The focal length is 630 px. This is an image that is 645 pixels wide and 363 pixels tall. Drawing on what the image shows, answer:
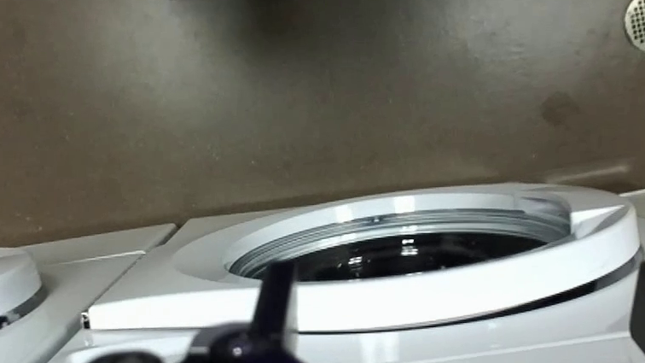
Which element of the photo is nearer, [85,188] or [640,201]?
[640,201]

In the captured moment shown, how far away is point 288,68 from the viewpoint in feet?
3.984

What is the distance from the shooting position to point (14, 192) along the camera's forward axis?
1216 millimetres

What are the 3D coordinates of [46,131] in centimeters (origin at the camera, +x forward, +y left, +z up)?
(120.7, 51.9, 9.2)

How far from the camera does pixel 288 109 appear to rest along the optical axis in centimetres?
122.2

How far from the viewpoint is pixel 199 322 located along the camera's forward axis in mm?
562

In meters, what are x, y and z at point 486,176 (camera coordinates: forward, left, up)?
(1.249, -0.330, 0.010)

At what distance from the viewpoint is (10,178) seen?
1212 millimetres

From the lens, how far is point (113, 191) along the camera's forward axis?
122.3cm

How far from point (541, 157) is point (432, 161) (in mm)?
223

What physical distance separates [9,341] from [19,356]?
59mm

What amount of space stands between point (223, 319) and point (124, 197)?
739mm

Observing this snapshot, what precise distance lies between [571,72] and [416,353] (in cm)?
94.5

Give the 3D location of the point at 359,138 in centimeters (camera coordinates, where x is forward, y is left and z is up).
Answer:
(123.2, -7.3, 8.3)

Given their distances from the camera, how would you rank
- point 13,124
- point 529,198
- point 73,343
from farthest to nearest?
point 13,124, point 529,198, point 73,343

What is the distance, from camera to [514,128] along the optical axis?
1.242 metres

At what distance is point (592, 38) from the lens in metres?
1.231

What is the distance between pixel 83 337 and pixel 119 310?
3.9cm

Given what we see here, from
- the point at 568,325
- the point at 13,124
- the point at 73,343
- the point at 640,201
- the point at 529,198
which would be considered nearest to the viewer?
the point at 568,325

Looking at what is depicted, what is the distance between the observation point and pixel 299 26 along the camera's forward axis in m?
1.208

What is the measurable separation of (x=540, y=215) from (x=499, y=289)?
248 mm

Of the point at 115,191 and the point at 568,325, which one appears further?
the point at 115,191

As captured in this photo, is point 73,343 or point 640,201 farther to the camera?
point 640,201
